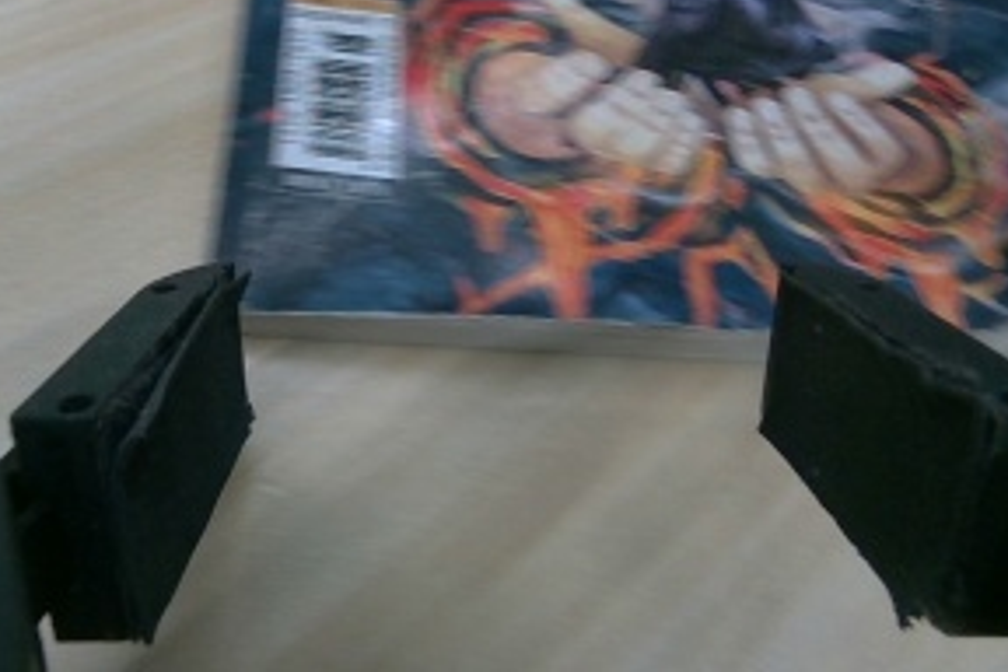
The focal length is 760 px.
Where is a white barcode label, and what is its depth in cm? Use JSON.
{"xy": [337, 85], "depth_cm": 13.0}
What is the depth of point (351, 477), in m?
0.11
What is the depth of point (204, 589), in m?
0.10
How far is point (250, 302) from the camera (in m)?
0.12
